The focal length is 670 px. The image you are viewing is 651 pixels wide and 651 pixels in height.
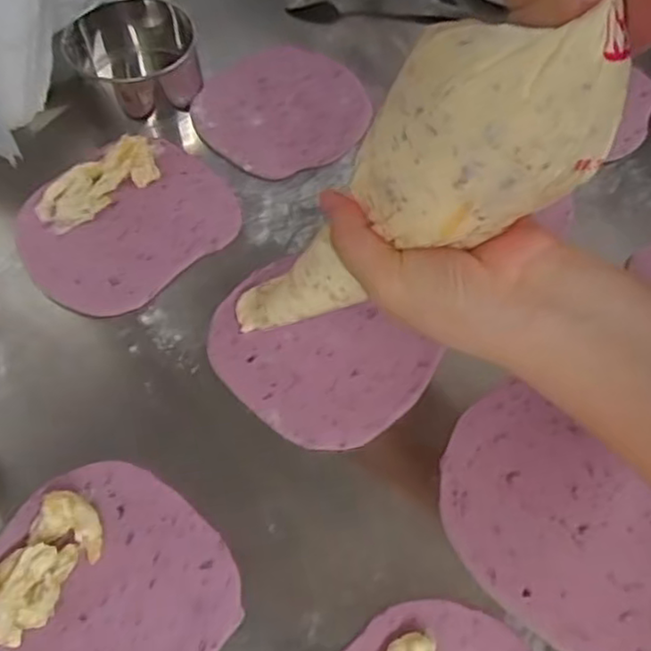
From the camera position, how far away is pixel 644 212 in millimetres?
481

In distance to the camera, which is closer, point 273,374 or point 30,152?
point 273,374

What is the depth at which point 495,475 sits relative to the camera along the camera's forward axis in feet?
1.237

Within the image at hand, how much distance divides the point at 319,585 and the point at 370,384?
11.7 cm

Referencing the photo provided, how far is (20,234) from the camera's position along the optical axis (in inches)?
17.91

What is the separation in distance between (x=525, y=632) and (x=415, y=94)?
264 millimetres

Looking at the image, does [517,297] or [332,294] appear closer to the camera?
[517,297]

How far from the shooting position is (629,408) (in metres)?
0.252

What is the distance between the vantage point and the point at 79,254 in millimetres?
449

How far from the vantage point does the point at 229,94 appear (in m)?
0.534

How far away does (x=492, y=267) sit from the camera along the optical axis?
0.931ft

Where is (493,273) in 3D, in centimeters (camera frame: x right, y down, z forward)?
(7.1, -2.2, 28.3)

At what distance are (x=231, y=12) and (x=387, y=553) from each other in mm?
488

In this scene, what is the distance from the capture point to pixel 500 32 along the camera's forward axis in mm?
237

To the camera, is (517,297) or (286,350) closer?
(517,297)

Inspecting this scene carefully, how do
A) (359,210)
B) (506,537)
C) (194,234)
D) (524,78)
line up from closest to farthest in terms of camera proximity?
(524,78) < (359,210) < (506,537) < (194,234)

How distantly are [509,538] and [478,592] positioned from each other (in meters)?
0.033

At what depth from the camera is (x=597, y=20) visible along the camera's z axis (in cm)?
23.3

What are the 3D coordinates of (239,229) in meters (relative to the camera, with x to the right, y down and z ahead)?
(-0.060, -0.067, 0.469)

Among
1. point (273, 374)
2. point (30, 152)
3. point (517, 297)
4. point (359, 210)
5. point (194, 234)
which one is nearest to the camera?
point (517, 297)

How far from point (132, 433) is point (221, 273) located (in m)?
0.124

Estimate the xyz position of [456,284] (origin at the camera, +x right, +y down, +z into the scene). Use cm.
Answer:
(5.6, -1.7, 28.7)
